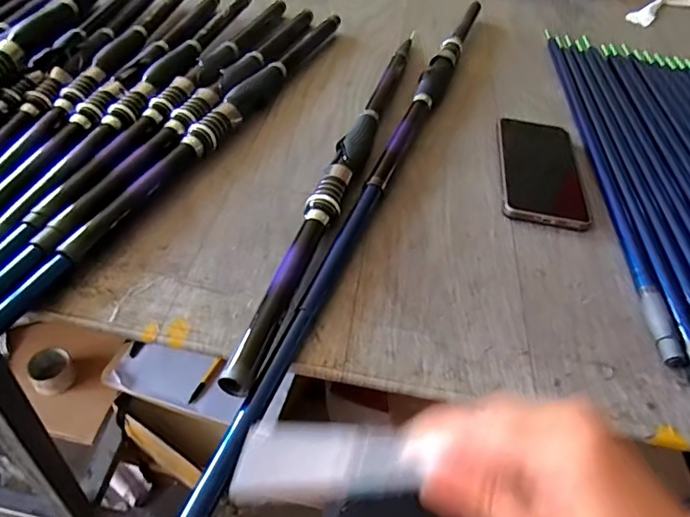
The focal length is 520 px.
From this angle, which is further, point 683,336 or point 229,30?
point 229,30

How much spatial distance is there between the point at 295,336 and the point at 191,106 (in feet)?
0.921

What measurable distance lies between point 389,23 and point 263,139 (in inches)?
14.19

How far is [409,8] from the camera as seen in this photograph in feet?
2.683

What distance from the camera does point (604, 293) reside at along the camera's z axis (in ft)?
1.356

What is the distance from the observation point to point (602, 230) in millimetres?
468

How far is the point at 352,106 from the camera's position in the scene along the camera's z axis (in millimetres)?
585

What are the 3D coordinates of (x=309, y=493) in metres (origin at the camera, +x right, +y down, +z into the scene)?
(-0.014, 0.094, 0.207)

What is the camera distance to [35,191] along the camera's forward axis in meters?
0.403

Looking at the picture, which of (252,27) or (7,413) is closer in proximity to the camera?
(7,413)

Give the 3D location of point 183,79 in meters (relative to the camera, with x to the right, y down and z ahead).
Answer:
(-0.169, -0.188, 0.535)

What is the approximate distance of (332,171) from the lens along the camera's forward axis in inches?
17.92

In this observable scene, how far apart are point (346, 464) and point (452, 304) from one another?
7.77 inches

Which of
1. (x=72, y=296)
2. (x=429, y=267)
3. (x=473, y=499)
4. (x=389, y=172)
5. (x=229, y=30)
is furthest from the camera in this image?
(x=229, y=30)

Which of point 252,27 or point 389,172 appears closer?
point 389,172

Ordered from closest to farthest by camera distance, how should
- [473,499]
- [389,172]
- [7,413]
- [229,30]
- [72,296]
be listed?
[473,499]
[72,296]
[389,172]
[7,413]
[229,30]

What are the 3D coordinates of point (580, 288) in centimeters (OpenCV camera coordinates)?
(18.4, 2.3, 41.6)

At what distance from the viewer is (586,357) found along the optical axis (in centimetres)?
36.6

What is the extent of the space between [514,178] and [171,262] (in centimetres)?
32.6

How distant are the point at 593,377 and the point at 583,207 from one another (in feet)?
0.612

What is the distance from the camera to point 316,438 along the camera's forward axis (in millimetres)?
220

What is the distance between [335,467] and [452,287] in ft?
0.707

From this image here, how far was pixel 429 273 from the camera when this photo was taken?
0.410 meters
